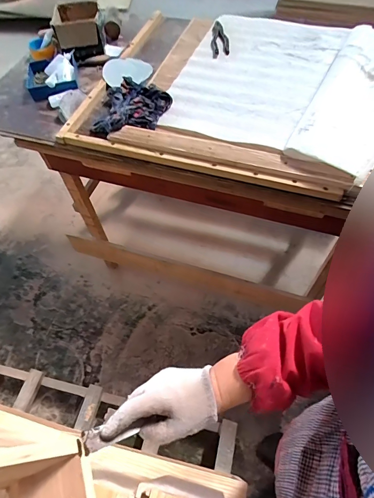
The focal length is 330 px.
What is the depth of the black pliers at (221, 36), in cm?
109.6
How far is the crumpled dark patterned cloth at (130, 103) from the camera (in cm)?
89.1
